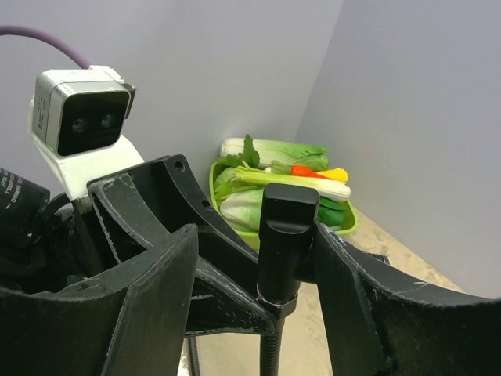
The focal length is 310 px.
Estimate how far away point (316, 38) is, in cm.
79.3
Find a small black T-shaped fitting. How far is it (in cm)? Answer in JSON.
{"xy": [290, 209], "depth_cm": 13.1}
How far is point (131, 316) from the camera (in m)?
0.07
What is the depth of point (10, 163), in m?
0.50
